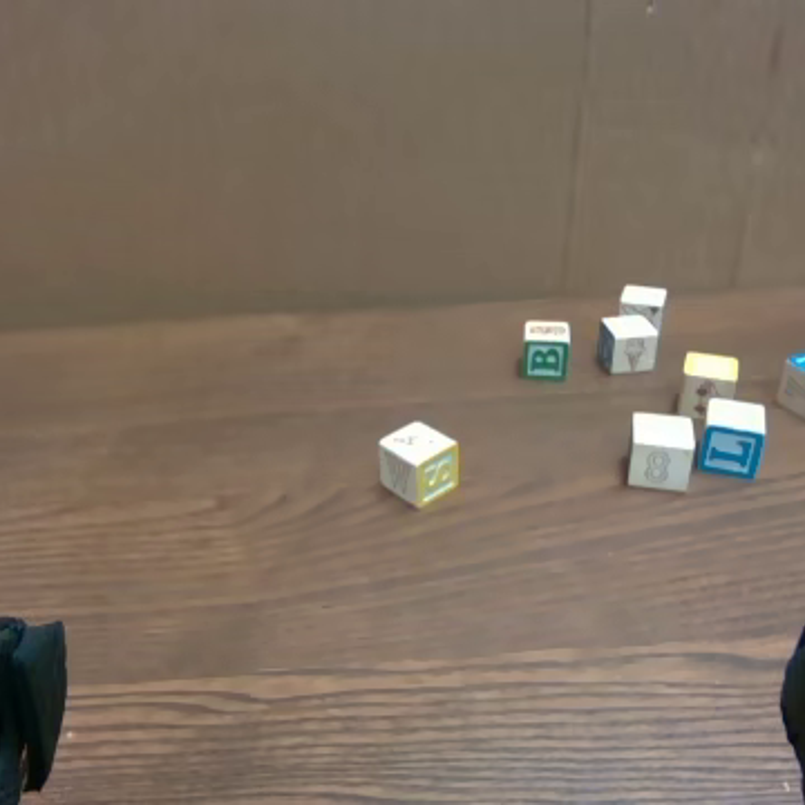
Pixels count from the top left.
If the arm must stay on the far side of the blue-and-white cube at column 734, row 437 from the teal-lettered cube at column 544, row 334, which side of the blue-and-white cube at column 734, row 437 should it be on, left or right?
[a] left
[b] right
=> b
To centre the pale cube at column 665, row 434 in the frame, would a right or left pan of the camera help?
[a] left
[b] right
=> b
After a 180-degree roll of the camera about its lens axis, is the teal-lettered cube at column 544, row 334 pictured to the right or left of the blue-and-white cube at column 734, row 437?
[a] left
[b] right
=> b
